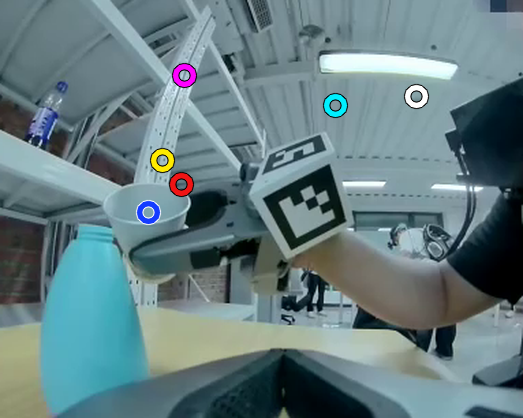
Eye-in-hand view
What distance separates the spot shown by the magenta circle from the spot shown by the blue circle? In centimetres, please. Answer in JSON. {"result_cm": 72}
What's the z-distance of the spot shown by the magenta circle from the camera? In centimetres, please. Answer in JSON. {"result_cm": 71}
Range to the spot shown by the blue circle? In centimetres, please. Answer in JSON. {"result_cm": 21}
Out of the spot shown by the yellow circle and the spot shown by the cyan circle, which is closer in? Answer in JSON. {"result": "spot shown by the yellow circle"}
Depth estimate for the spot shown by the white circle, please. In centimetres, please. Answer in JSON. {"result_cm": 197}
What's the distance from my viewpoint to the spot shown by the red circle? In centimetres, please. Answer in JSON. {"result_cm": 146}
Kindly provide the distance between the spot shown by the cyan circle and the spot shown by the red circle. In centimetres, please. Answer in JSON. {"result_cm": 208}
